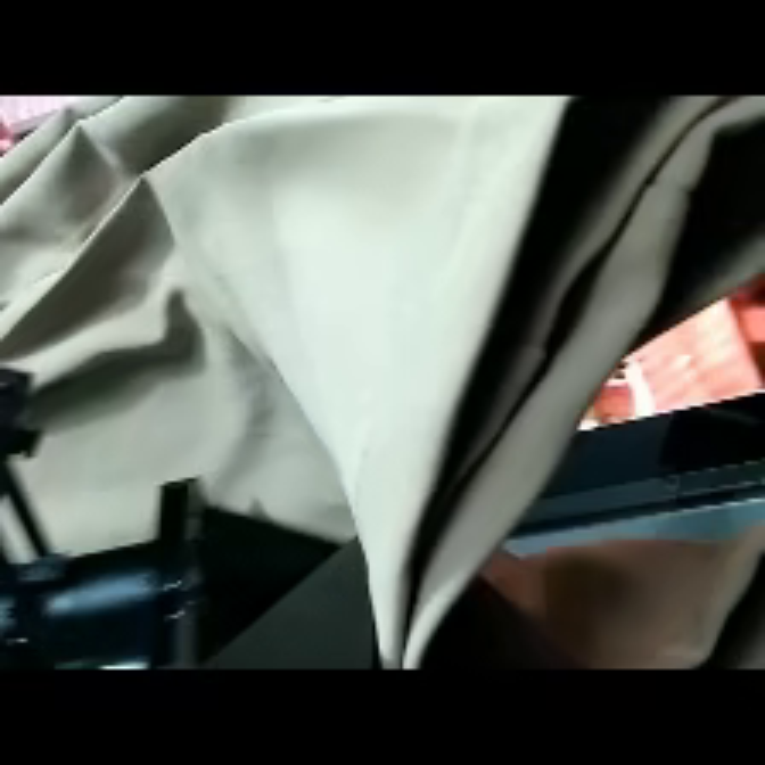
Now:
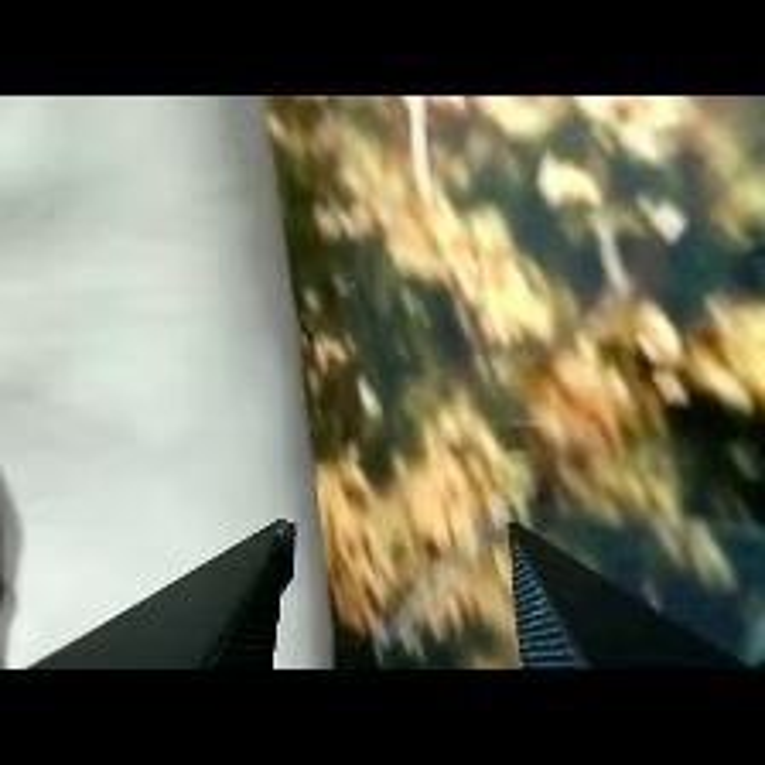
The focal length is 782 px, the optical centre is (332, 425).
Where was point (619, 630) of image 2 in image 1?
on the gripper
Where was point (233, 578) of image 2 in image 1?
on the gripper
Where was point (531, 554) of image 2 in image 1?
on the gripper
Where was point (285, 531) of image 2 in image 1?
on the gripper
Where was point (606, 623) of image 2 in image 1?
on the gripper
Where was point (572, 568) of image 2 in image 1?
on the gripper
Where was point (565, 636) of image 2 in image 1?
on the gripper
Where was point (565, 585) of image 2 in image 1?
on the gripper
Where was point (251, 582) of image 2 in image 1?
on the gripper
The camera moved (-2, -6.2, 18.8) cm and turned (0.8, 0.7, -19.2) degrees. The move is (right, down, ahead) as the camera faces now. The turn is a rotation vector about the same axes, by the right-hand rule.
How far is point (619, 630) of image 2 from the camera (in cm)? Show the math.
In image 1: it moves with the camera, so can't triangulate
Depth by eye ≈ 11.4 cm
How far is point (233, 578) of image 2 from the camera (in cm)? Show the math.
In image 1: it moves with the camera, so can't triangulate
Depth by eye ≈ 13.3 cm
